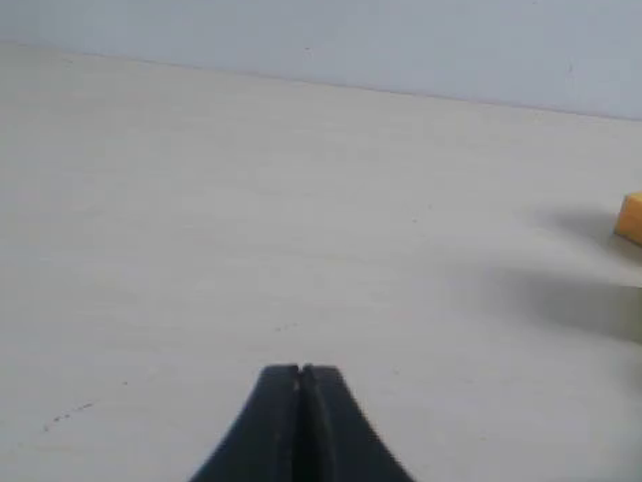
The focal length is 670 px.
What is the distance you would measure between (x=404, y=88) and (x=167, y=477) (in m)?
0.46

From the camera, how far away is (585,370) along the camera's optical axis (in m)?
0.37

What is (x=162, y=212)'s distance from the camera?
0.45 meters

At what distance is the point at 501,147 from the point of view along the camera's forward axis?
22.77 inches

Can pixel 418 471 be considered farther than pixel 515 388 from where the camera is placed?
No

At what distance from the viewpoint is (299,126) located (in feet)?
1.87

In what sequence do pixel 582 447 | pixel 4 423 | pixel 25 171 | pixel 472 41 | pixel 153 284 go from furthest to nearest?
pixel 472 41 → pixel 25 171 → pixel 153 284 → pixel 582 447 → pixel 4 423

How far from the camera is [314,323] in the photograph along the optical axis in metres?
0.38

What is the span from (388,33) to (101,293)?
0.38m

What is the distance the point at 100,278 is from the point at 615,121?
0.50 meters

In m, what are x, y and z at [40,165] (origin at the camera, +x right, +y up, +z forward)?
(-0.200, 0.054, 0.477)

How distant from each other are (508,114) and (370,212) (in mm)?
234

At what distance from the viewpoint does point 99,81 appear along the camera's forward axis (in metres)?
0.60

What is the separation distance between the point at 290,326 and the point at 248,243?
0.08 metres

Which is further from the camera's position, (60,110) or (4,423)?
(60,110)

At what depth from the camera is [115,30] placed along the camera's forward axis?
63.3 centimetres

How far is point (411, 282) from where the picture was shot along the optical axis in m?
0.42

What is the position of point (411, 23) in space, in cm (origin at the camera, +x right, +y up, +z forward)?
(8.1, 19.6, 61.3)

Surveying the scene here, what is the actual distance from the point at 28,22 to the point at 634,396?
593mm

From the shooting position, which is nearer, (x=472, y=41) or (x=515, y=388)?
(x=515, y=388)

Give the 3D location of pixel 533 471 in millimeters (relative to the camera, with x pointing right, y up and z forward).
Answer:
(97, -106, 315)

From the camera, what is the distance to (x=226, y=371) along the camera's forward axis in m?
0.34

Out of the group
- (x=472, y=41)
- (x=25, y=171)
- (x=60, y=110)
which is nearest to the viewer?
(x=25, y=171)
